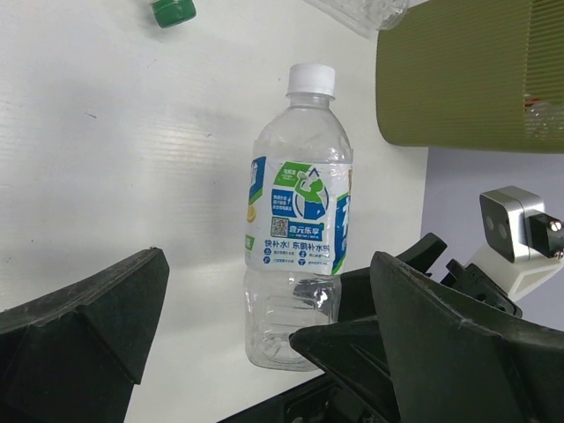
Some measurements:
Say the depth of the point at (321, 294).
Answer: about 9.3 in
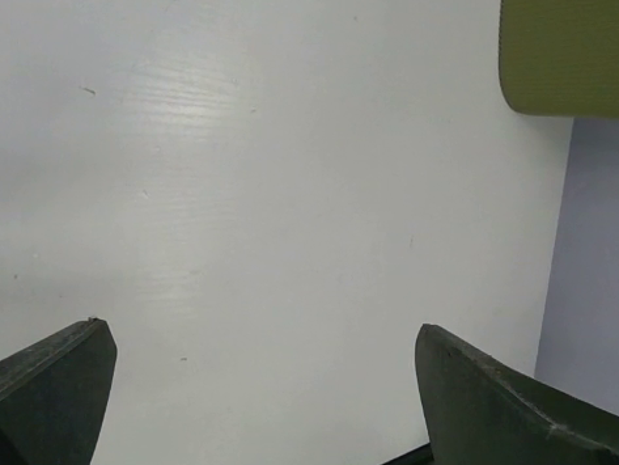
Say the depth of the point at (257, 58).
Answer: about 14.4 in
